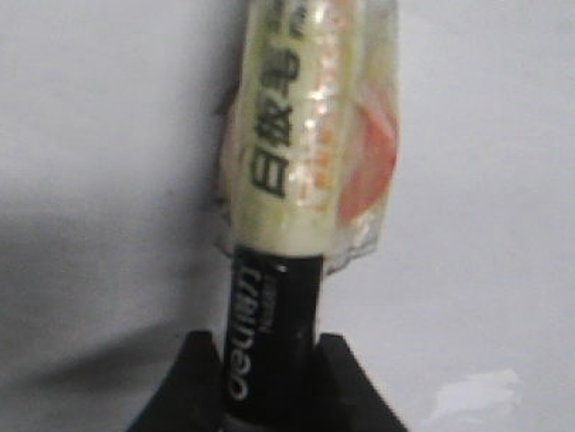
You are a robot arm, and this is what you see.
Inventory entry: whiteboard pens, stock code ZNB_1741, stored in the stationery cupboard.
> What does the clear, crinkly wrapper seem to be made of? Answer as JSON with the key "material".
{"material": "plastic"}
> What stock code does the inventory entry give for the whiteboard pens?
ZNB_1741
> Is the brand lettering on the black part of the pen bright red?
No, that lettering is pale, not bright red.
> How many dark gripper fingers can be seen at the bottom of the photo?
There are two gripper fingers.
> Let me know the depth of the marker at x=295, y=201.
10 centimeters
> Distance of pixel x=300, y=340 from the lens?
10 centimeters
